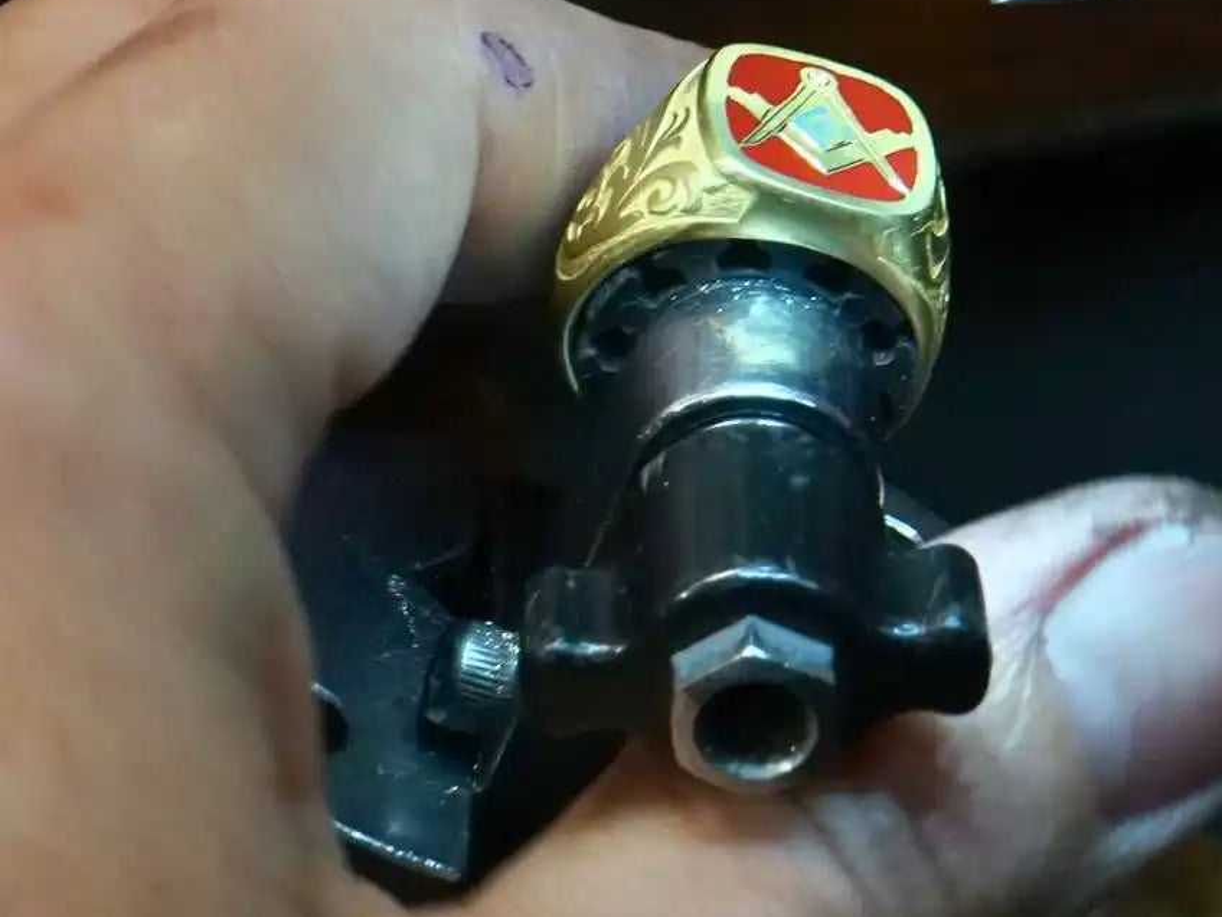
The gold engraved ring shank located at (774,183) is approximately 2.3 centimetres in width.
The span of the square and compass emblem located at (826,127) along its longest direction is 1.4 centimetres.
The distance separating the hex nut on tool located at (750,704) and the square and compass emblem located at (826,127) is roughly 3.9 centimetres.
